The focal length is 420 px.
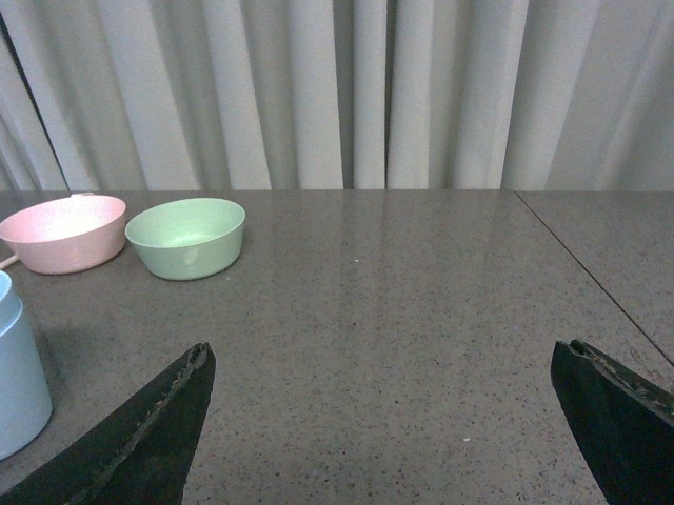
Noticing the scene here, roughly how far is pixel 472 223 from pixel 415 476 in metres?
0.360

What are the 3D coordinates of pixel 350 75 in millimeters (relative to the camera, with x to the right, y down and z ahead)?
(17, -250, 572)

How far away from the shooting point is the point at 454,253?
1.515 ft

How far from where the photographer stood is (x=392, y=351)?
12.82 inches

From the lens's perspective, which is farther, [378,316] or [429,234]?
[429,234]

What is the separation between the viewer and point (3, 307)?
0.736 ft

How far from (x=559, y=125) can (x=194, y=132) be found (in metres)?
0.533

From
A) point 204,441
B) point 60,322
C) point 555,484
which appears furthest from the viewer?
point 60,322

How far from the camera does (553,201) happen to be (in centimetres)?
58.8

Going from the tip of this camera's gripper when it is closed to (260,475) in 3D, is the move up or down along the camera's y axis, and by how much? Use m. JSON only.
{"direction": "down", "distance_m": 0.103}

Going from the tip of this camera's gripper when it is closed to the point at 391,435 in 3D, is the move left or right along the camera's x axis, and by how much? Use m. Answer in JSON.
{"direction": "right", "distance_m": 0.026}

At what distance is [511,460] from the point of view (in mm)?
244

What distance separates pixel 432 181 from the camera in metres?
0.650

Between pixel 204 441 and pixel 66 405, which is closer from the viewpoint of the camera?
pixel 204 441

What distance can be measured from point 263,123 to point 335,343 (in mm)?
392

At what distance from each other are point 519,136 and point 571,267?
0.845 ft

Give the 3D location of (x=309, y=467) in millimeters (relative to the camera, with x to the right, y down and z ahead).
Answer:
(-17, 122, 243)

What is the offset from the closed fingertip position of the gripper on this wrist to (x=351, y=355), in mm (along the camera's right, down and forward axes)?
(3, 53, 222)

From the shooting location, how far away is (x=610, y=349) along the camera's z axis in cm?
32.5

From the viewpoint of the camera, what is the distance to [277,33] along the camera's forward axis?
21.49 inches

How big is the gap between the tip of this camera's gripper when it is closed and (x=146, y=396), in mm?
49

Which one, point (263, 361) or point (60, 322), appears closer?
point (263, 361)

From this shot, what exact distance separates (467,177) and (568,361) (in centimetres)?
57.2

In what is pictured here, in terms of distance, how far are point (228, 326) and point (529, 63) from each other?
1.685 feet

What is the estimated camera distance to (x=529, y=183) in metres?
0.637

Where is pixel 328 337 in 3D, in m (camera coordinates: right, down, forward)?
(-0.008, 0.065, 0.342)

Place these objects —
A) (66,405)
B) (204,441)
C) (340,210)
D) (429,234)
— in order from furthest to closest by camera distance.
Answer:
(340,210) → (429,234) → (66,405) → (204,441)
